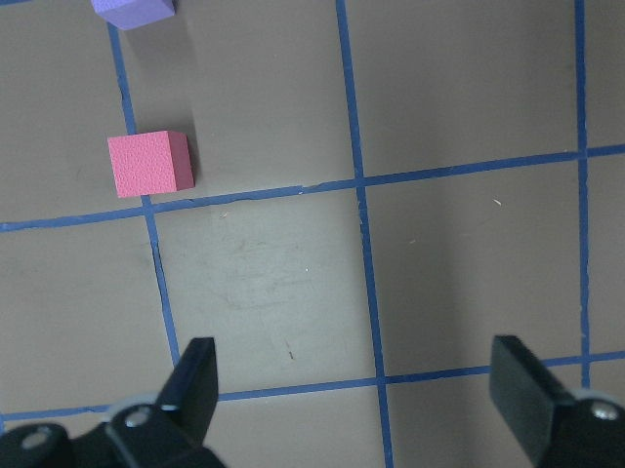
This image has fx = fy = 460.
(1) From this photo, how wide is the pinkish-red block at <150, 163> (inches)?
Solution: 3.0 in
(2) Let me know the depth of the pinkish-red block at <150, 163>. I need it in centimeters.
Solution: 44.3 cm
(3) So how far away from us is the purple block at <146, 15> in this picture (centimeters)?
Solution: 45.4 cm
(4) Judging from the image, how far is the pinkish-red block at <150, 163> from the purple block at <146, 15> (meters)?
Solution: 0.151 m
